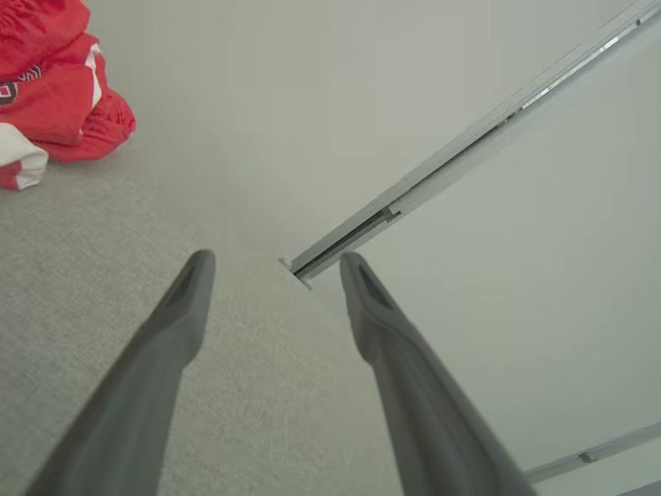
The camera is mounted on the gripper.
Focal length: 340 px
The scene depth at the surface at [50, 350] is 6 inches.
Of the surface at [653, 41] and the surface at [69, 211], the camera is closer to the surface at [69, 211].
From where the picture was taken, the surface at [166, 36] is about 22 inches away.
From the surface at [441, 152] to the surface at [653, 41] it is 15 inches.
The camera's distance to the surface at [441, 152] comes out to 27 inches.
